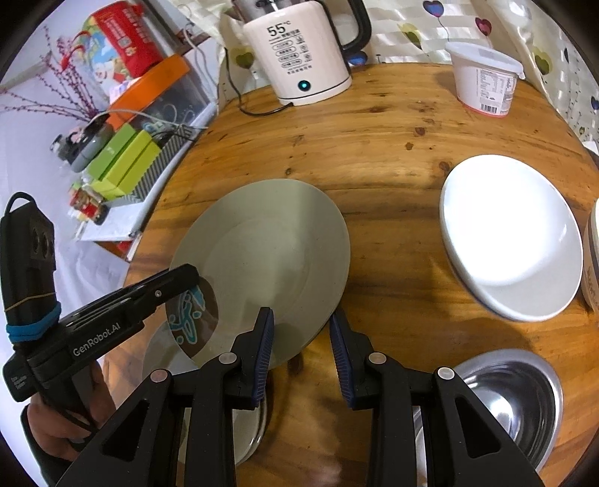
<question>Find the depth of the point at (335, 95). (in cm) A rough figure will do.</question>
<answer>32 cm</answer>
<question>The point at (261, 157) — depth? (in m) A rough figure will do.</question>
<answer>0.29 m</answer>
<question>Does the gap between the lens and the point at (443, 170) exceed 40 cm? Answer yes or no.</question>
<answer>no</answer>
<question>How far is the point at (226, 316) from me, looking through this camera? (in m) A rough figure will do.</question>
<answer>0.15 m</answer>
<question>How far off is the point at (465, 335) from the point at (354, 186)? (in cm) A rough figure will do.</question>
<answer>16 cm</answer>
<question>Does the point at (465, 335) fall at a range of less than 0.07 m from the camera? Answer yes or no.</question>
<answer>no</answer>
